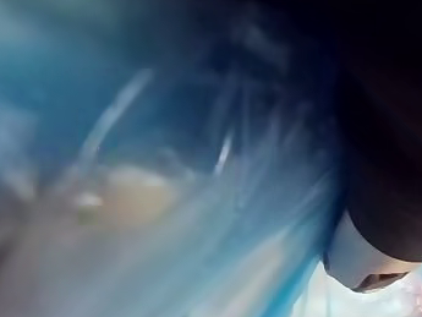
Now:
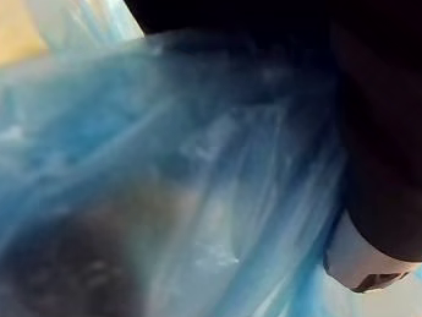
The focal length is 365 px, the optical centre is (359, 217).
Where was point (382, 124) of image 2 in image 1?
on the gripper
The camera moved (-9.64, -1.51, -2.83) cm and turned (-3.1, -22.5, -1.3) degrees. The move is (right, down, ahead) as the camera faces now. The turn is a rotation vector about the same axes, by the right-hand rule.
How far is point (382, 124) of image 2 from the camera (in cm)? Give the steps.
Same point in image 1: it moves with the camera, so can't triangulate
Depth by eye ≈ 6.2 cm
